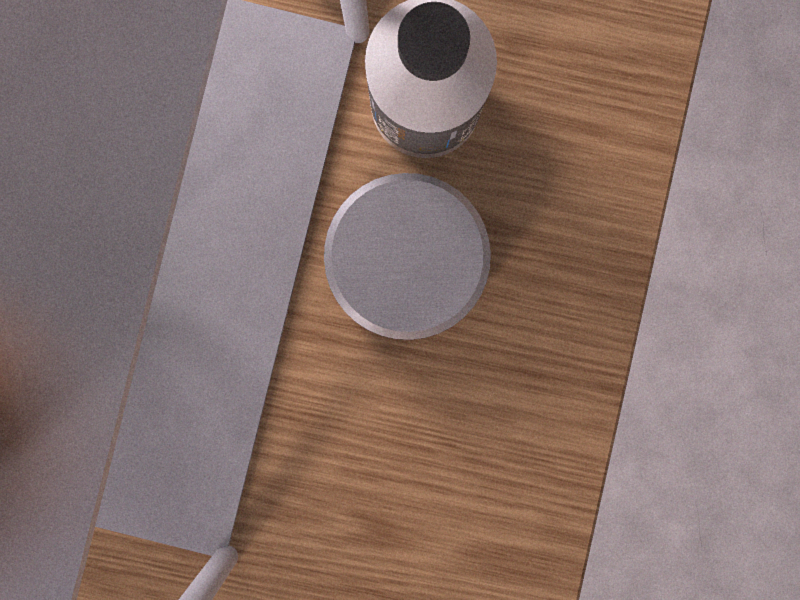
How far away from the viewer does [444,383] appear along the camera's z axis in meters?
0.579

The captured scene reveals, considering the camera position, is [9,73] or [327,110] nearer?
[9,73]

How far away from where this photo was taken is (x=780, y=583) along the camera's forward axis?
4.598 feet

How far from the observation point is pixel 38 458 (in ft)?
0.833

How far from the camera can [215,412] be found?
57.3cm

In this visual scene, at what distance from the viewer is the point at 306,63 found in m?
0.575

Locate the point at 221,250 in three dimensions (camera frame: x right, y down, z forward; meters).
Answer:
(-0.095, -0.026, 0.574)

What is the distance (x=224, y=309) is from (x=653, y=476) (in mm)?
958

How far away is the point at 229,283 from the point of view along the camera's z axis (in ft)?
1.884

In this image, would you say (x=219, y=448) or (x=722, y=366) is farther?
(x=722, y=366)

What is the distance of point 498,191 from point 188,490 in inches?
9.07

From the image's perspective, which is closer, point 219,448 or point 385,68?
point 385,68

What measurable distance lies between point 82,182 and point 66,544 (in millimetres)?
85

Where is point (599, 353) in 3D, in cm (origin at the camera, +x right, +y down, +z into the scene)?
(10.7, 2.9, 57.9)

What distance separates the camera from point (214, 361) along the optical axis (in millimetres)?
574

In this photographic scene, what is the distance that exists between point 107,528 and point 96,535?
1.0 centimetres

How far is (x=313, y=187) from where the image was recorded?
57.5 cm
